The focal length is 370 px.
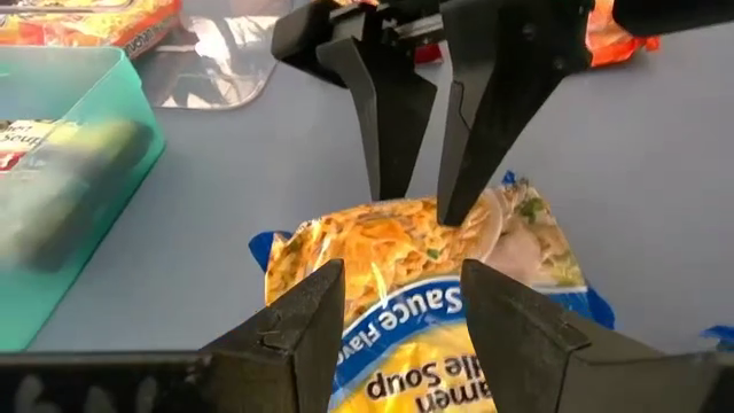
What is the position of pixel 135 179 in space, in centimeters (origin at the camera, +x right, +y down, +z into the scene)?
(-15.3, -2.0, 24.1)

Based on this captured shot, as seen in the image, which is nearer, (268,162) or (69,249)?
(69,249)

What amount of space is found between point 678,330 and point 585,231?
59 mm

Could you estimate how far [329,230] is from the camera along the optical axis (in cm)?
14.7

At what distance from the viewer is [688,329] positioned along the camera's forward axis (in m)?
0.165

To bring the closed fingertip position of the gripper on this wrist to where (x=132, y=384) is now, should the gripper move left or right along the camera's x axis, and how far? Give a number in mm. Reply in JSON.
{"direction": "left", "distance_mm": 33}

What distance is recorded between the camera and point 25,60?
0.795 feet

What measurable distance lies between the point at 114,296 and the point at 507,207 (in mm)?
206

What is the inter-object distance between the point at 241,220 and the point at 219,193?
0.098 feet

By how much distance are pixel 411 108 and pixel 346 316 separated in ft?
0.316

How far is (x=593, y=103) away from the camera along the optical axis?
10.18 inches

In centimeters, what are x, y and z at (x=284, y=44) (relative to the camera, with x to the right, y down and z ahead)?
(-4.3, -8.3, 18.6)

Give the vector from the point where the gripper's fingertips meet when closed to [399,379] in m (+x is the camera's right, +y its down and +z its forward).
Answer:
(0.000, 0.037, 0.014)

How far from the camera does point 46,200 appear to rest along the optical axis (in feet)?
0.610

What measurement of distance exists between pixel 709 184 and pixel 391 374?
0.217 meters

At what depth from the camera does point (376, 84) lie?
0.509ft

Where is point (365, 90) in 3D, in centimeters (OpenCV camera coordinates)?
(-0.2, -5.1, 15.7)

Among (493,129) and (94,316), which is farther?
(94,316)

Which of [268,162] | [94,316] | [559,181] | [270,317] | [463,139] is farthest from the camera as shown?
[268,162]

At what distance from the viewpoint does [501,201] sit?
15.4cm

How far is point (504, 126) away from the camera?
12.9cm

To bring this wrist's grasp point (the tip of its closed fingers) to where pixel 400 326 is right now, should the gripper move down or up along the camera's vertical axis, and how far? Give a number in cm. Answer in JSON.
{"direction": "down", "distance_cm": 2.2}

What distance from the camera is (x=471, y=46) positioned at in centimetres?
12.1

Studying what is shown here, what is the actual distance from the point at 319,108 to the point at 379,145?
0.143 m

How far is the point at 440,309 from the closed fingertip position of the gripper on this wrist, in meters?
0.032

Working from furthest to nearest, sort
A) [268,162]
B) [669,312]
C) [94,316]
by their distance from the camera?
[268,162] > [94,316] > [669,312]

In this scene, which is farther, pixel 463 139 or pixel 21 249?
pixel 21 249
